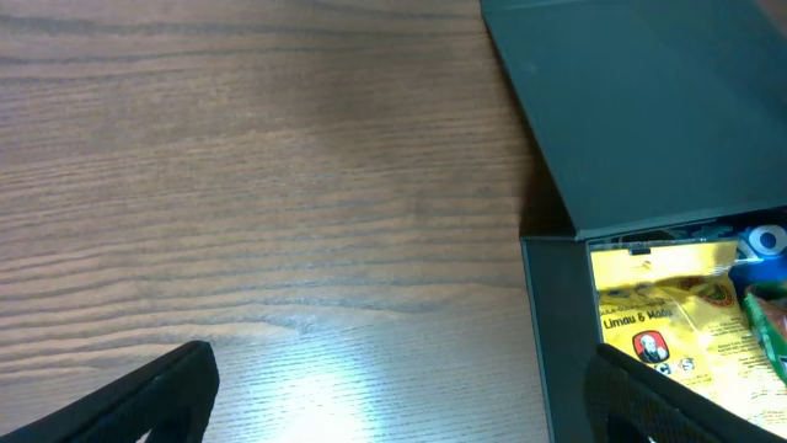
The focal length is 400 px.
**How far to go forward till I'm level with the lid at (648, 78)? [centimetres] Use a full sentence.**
The fingertips would draw level with the lid at (648, 78) after a forward move of 20.0 centimetres.

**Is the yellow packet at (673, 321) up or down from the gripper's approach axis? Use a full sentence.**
To aim directly at the yellow packet at (673, 321), the end effector must shift, in its own frame, down.

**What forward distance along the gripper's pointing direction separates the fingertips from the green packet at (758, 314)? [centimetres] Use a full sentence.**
The approach-axis offset between the TCP and the green packet at (758, 314) is 10.3 centimetres.

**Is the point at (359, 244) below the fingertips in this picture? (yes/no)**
No.

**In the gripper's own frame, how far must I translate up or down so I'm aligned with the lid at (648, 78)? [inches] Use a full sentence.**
The up/down offset of the lid at (648, 78) from the tool axis, in the gripper frame, is 1.7 inches up.

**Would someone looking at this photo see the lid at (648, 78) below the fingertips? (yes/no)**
No.

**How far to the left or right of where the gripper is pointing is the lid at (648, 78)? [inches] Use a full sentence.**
The lateral offset of the lid at (648, 78) from the gripper fingertips is 6.4 inches right.

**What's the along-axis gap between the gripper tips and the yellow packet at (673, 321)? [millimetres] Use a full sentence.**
Projected onto the approach axis, the distance from the fingertips to the yellow packet at (673, 321) comes to 102 millimetres.

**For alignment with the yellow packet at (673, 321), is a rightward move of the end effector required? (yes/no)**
yes

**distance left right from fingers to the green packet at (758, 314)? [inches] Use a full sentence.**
The left/right displacement of the green packet at (758, 314) relative to the tool tip is 7.9 inches right.

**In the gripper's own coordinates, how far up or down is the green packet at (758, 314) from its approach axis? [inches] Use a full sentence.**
For the arm to point straight at the green packet at (758, 314), its up/down shift in the end effector's frame is 2.7 inches down.

